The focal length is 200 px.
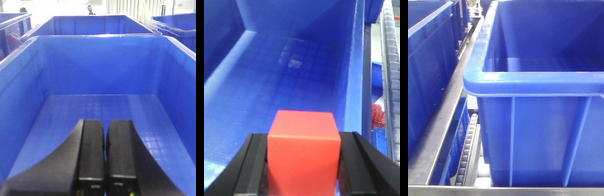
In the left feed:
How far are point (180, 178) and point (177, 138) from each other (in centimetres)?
9.1

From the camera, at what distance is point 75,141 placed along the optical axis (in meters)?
0.096

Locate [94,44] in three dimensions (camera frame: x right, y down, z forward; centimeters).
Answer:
(-0.9, -13.1, 48.6)

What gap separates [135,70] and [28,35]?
0.944ft

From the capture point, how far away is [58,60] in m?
0.499

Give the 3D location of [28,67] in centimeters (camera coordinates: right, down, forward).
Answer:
(-13.7, -6.0, 39.4)

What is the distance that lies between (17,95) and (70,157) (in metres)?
0.295

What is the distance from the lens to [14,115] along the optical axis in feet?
1.110

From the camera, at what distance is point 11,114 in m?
0.324

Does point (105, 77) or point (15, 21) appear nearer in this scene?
point (105, 77)

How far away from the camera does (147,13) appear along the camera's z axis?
68.2cm

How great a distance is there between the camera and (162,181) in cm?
7.2

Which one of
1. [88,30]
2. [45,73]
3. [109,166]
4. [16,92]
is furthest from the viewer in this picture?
[88,30]

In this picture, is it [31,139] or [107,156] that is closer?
[107,156]

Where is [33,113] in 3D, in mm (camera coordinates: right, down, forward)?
(-137, 32, 433)

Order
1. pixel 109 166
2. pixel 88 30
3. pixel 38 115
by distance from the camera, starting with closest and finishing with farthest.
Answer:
pixel 109 166
pixel 38 115
pixel 88 30

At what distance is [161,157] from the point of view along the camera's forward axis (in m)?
0.349

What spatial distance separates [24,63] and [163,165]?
303mm

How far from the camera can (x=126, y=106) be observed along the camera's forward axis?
48.9cm

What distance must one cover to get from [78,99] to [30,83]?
145 millimetres

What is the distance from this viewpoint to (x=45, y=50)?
1.571 ft

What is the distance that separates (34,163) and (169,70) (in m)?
0.325
